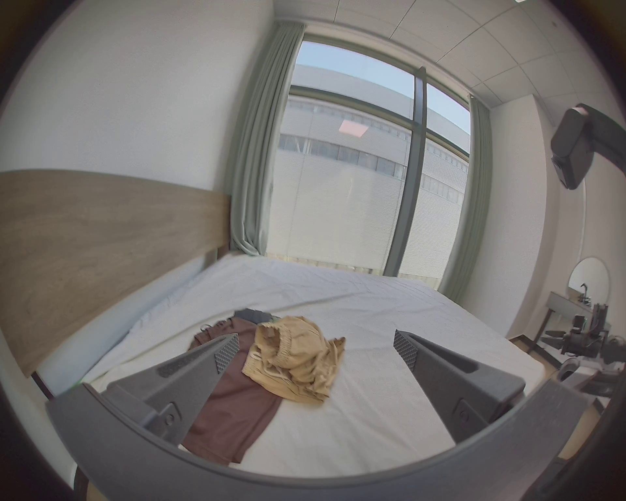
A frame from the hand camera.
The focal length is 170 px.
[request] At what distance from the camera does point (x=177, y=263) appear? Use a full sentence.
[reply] In this image, the depth of point (x=177, y=263) is roughly 68.1 centimeters.
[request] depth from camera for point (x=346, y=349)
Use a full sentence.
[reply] Point (x=346, y=349) appears at a camera distance of 56.2 centimeters.
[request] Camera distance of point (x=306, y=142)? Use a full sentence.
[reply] From where the picture was taken, point (x=306, y=142) is about 138.9 centimeters away.
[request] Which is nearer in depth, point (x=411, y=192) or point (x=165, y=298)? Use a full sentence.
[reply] Point (x=411, y=192) and point (x=165, y=298) differ in depth, and the closer of them is point (x=165, y=298).
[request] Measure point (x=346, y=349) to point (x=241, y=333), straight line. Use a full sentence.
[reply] The direct distance between point (x=346, y=349) and point (x=241, y=333) works out to 37.5 centimeters.
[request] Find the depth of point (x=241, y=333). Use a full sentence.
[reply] The depth of point (x=241, y=333) is 45.7 centimeters.
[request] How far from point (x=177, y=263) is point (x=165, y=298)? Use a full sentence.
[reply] The direct distance between point (x=165, y=298) and point (x=177, y=263) works out to 17.8 centimeters.
